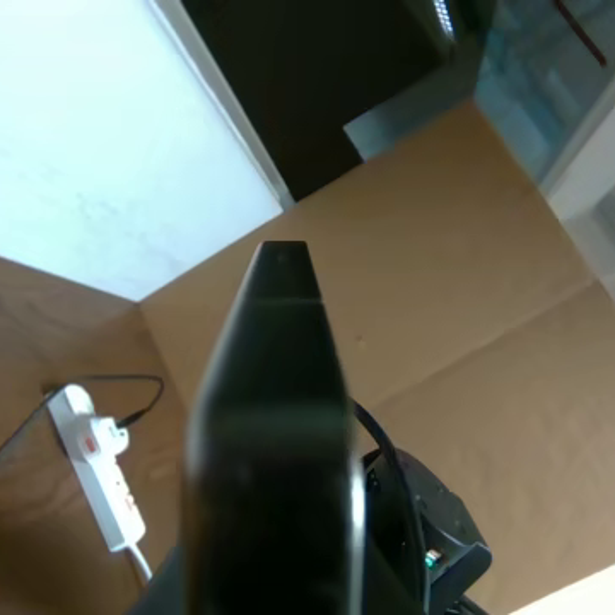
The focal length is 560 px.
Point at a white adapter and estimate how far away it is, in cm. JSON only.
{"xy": [93, 436], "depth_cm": 64.9}
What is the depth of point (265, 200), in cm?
102.7
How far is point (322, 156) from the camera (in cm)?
107.5
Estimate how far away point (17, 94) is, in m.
0.527
